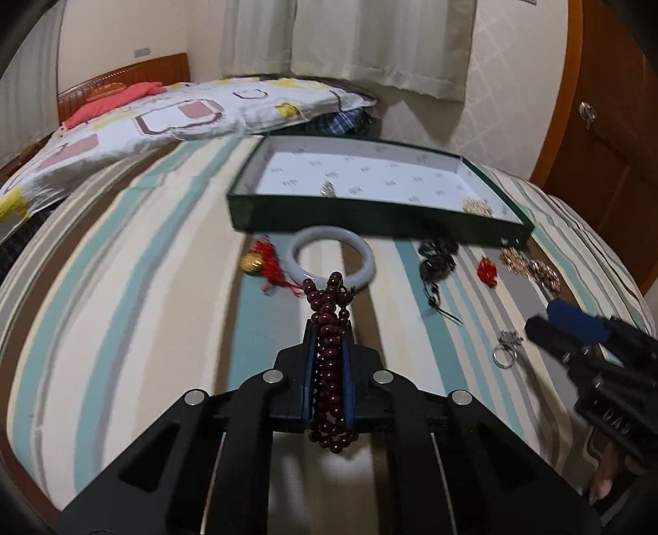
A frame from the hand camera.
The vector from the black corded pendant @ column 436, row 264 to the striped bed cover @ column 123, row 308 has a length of 9.7 in.
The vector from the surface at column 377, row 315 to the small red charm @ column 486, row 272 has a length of 4.6 in.
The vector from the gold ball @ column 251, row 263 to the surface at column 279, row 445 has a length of 4.9 in.
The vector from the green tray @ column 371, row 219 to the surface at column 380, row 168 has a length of 6.9 in.
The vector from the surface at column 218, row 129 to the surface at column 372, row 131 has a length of 29.2 in.
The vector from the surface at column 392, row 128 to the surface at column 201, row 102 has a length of 30.8 in.
